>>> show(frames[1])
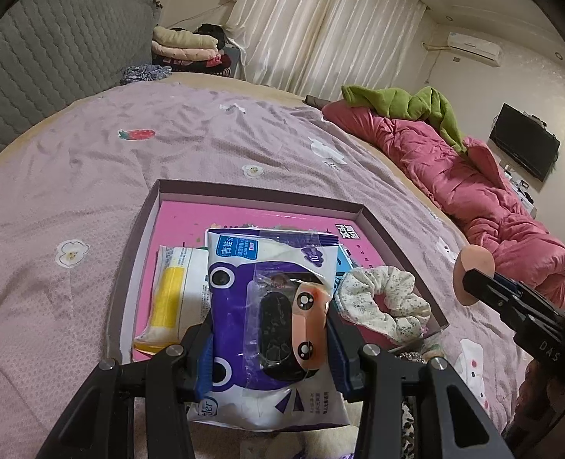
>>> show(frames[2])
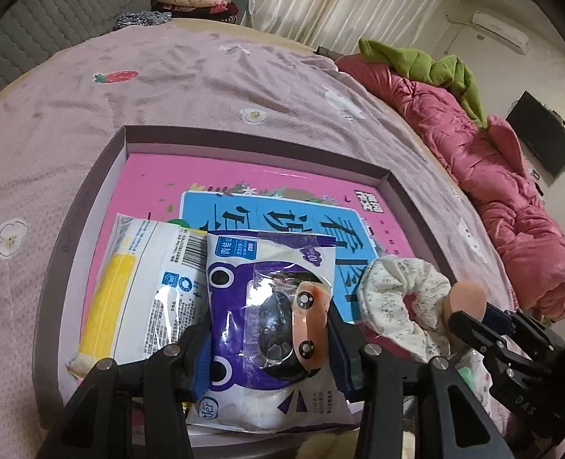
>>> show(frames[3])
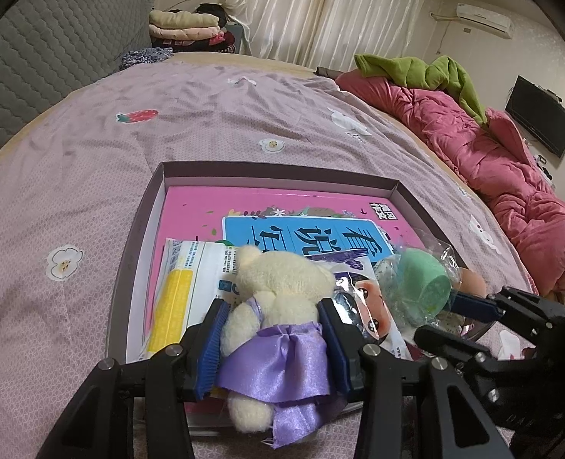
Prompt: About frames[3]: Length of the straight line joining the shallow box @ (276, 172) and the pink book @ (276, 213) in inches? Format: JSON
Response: {"result_in": 2.1}

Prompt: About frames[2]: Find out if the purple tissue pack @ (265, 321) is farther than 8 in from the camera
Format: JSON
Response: {"result": false}

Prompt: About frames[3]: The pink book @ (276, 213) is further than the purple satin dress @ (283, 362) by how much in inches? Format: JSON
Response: {"result_in": 5.9}

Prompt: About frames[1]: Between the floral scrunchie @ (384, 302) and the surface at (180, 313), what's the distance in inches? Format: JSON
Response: {"result_in": 7.8}

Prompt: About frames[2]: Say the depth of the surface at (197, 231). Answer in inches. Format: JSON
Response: {"result_in": 5.7}

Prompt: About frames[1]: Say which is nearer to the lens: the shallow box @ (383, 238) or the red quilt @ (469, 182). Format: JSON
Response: {"result": "shallow box"}

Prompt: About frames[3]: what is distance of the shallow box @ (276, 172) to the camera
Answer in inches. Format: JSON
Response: {"result_in": 10.1}

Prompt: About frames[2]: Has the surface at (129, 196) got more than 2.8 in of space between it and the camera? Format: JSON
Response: {"result": true}

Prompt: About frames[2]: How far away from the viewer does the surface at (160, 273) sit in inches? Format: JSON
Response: {"result_in": 4.2}

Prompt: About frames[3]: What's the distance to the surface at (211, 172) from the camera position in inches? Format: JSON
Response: {"result_in": 9.3}

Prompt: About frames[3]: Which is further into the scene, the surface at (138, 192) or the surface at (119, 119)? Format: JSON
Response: {"result": "surface at (119, 119)"}

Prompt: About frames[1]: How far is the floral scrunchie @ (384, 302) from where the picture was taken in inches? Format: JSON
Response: {"result_in": 8.9}

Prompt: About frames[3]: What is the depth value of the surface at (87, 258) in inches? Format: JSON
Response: {"result_in": 5.5}

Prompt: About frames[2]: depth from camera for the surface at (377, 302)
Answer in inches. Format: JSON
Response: {"result_in": 6.0}

